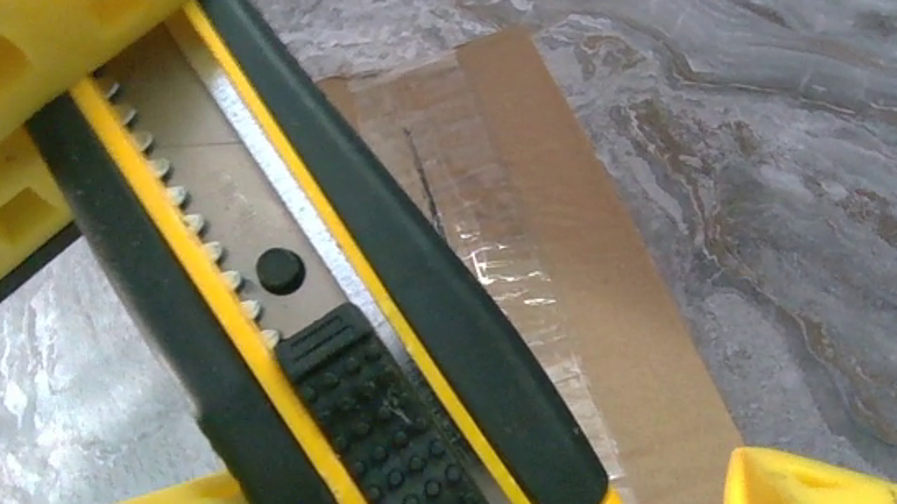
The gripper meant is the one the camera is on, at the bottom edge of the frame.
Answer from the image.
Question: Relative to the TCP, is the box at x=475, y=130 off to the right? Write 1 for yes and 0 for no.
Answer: 0

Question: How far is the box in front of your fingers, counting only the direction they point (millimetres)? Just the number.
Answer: 185

